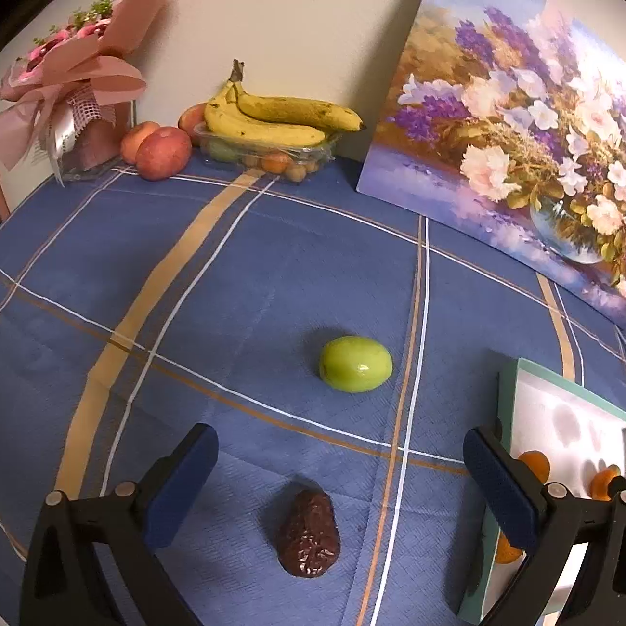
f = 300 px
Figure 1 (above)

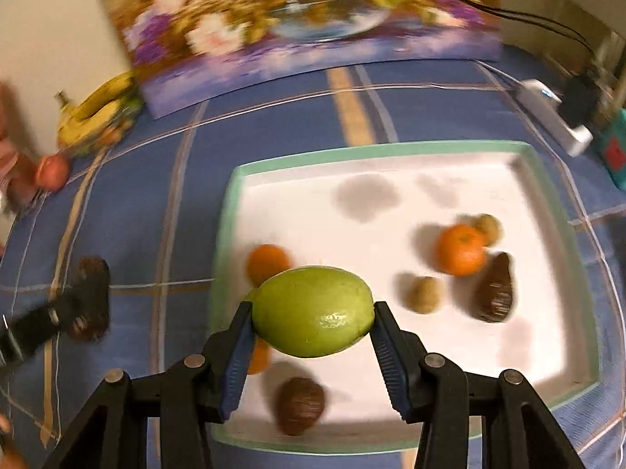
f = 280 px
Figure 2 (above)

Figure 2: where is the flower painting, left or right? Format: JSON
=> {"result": "left"}
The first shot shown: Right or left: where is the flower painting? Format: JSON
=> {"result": "right"}
